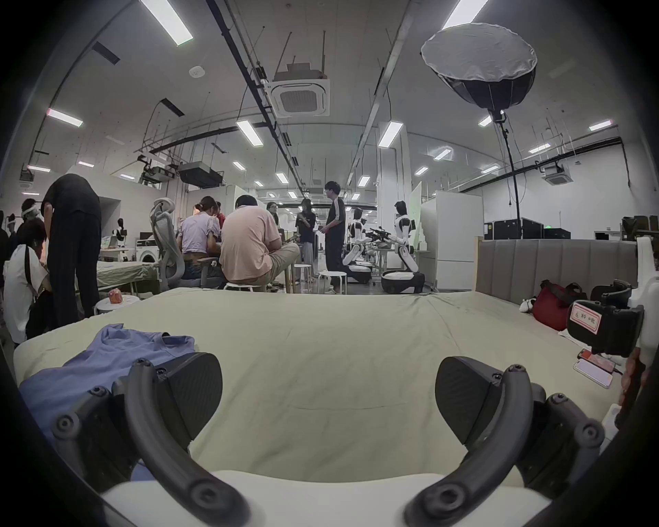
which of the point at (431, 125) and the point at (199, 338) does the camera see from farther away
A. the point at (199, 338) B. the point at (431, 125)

B. the point at (431, 125)

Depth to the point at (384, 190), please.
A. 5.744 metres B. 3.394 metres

A. 5.744 metres

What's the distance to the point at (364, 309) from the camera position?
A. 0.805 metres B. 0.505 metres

A. 0.805 metres

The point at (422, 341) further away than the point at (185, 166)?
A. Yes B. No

B. No

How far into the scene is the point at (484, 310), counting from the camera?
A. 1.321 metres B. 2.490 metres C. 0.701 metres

C. 0.701 metres

